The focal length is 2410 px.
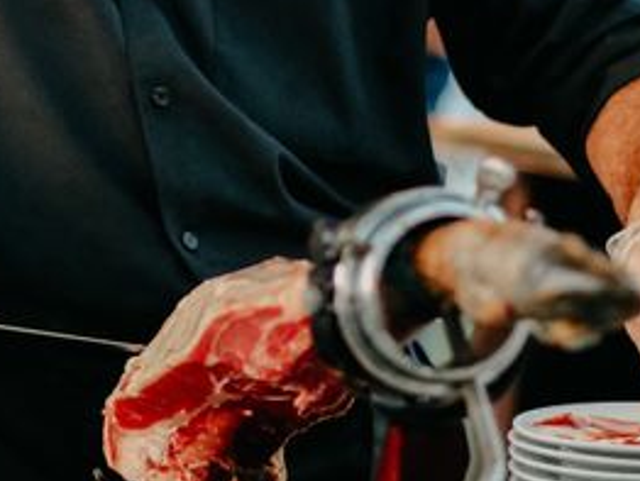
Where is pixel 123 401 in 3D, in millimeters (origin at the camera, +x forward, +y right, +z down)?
(2102, -172, 141)

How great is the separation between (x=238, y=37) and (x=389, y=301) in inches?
42.8

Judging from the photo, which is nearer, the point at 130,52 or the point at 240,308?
the point at 240,308

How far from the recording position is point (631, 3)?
9.39 feet

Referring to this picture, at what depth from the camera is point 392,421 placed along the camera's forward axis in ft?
5.73

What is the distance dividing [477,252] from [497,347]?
0.32 ft

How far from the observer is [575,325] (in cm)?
158

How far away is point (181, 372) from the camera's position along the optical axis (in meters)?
2.03

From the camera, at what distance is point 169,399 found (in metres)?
2.07

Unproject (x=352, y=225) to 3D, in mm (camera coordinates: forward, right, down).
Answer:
(1702, 23, -10)

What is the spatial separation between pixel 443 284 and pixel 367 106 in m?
1.16

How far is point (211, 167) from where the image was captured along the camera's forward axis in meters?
2.68

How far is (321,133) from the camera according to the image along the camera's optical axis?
2766 millimetres

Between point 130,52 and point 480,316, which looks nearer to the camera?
point 480,316

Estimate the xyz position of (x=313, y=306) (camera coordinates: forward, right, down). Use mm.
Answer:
(1738, -4, 47)

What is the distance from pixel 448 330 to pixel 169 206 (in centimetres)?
98

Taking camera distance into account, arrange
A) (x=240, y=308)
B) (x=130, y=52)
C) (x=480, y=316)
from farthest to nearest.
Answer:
1. (x=130, y=52)
2. (x=240, y=308)
3. (x=480, y=316)

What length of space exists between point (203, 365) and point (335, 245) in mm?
327

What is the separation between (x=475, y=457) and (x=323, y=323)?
0.15 metres

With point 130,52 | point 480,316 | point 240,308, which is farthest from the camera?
point 130,52

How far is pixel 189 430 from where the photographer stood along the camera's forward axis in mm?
2098

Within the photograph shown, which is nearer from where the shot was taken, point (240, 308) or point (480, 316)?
point (480, 316)

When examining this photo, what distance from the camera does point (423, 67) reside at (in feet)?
9.43
